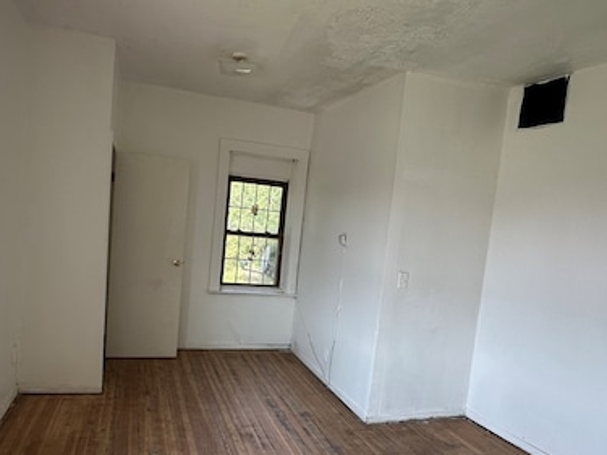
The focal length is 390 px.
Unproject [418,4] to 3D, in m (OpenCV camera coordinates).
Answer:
(0.53, -1.08, 2.14)

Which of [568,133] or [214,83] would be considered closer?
[568,133]

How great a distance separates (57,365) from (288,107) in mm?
3141

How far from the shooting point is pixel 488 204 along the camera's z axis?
130 inches

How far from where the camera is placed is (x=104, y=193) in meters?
2.63

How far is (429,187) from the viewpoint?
306 cm

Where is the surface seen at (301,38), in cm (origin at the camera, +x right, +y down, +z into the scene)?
(-4, -114, 253)

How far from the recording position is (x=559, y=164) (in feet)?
9.63

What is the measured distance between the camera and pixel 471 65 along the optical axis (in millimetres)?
2870

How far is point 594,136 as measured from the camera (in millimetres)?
2793

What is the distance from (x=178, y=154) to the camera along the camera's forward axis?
371 centimetres

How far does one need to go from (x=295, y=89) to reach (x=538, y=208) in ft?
6.71

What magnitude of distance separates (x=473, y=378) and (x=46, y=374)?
3.28m

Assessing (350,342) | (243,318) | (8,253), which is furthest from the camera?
(243,318)

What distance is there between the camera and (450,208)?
10.3 ft

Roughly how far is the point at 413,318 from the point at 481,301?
0.62m

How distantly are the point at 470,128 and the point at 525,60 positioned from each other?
0.52 meters

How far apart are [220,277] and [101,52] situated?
89.8 inches

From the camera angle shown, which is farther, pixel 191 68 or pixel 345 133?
pixel 345 133

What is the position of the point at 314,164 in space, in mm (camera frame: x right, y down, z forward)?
(64, -635, 4227)

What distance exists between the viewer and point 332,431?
107 inches

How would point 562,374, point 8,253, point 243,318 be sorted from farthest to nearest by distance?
point 243,318
point 562,374
point 8,253

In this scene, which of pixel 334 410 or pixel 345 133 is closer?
pixel 334 410
